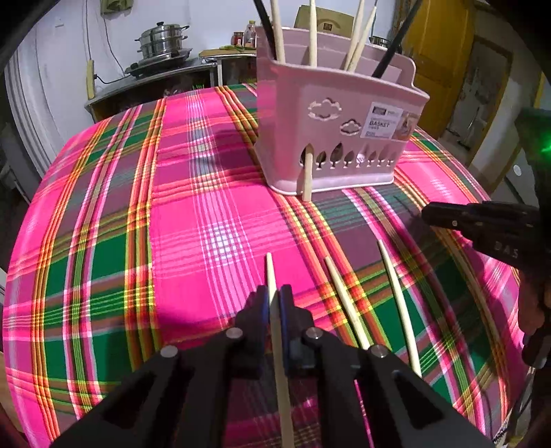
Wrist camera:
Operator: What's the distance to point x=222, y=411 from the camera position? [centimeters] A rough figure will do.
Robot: Approximately 5 cm.
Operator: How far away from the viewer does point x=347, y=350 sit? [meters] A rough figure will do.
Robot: Maybe 0.07 m.
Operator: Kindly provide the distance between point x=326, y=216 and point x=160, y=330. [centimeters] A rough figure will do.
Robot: About 15 cm, straight-line.
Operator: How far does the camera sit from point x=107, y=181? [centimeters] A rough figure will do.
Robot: Looks like 19 cm.
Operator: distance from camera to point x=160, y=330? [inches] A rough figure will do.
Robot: Maybe 4 in.
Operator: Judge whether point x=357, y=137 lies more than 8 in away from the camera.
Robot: No.
